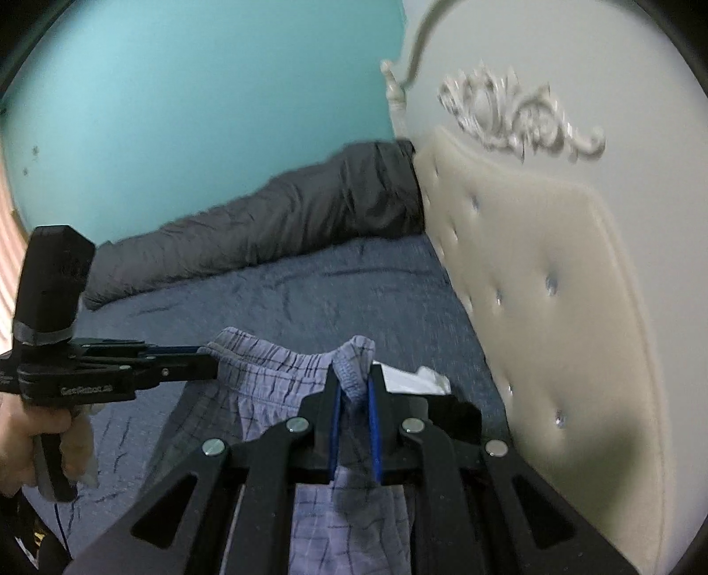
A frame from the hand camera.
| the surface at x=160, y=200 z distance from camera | 987 mm. |
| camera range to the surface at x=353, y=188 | 707 mm. |
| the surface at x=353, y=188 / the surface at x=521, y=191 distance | 548 mm. |
